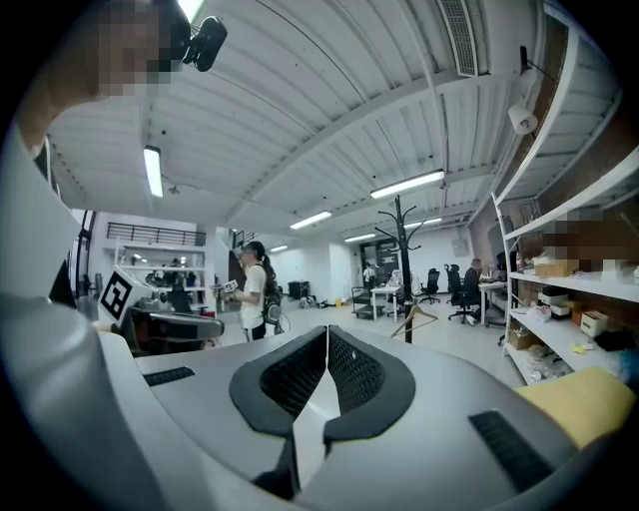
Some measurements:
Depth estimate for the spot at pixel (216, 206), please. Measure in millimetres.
Looks like 3087 millimetres.
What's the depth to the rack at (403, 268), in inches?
The rack at (403, 268) sits about 38.4 inches away.
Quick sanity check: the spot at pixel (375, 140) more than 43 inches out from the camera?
yes
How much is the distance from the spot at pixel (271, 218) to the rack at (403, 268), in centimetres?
Close to 398.6 centimetres.
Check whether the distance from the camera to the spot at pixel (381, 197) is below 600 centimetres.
yes
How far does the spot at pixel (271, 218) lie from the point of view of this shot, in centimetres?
Close to 416.1 centimetres.
